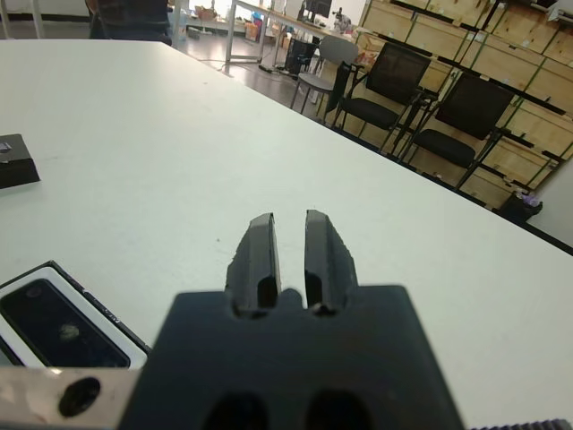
**Estimate how far from the lens the box @ (54,322) is.**
15.1 cm

**how far is it the box @ (54,322) to point (513,100)**
275.0 cm

**Please tell me the depth of point (162,232) as seen from the camera.**
25.0 cm

**Compute the depth of point (55,309) in camera coordinates.**
15.6 cm

**Which object has the greater depth, point (528,198) or point (215,235)?**
point (528,198)

**What is the true 3D distance from point (215,235) to point (528,198)?**
260.6 cm

**Quick one: depth of point (513,100)?**
197.3 cm

**What's nearer the camera in this picture, point (147,67) or point (217,59)?**
point (147,67)

